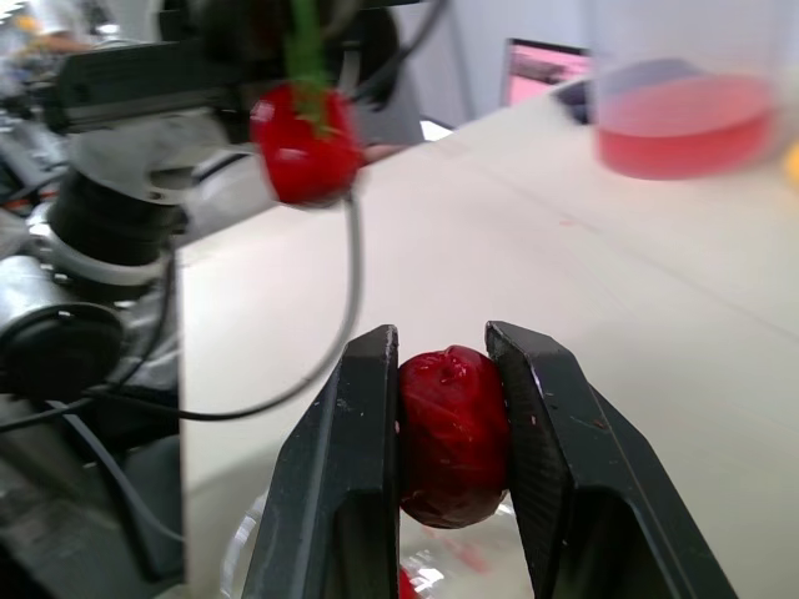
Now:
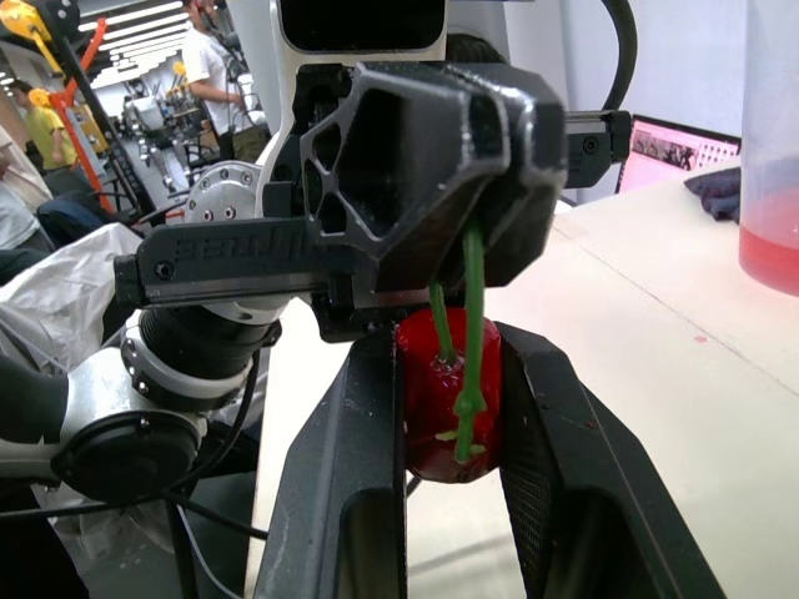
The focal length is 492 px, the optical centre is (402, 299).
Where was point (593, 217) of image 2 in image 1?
[478, 134]
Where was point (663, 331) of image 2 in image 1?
[538, 220]
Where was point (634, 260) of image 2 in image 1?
[514, 166]
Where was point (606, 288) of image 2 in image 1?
[490, 193]
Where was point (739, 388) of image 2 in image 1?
[597, 255]
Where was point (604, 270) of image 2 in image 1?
[489, 178]
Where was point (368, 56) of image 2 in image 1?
out of view
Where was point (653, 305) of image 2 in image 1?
[530, 201]
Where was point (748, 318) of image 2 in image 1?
[605, 201]
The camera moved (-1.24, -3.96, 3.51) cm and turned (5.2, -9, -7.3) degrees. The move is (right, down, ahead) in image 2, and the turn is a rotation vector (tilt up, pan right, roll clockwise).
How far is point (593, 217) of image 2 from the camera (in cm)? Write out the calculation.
Match in image 1: (478, 134)
Lens distortion: small
Corrected for the turn = (478, 134) rotated by (-5.2, 9, 7.3) degrees = (575, 193)
Shift in y = 193 - 217 = -24 px
Pixels from centre = 193 - 299 = -106 px
Depth = (focal length * move down - pixels from centre * move ahead) / shift = (492 * (-3.96) - (-106) * 3.51) / (-24) = (-1948.32 - (-372.06)) / (-24) = -1576.26 / (-24) = 65.7 cm
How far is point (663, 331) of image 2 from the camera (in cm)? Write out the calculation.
Match in image 1: (538, 220)
Lens distortion: small
Corrected for the turn = (538, 220) rotated by (-5.2, 9, 7.3) degrees = (631, 286)
Shift in y = 286 - 331 = -45 px
Pixels from centre = 286 - 299 = -13 px
Depth = (focal length * move down - pixels from centre * move ahead) / shift = (492 * (-3.96) - (-13) * 3.51) / (-45) = (-1948.32 - (-45.63)) / (-45) = -1902.69 / (-45) = 42.3 cm
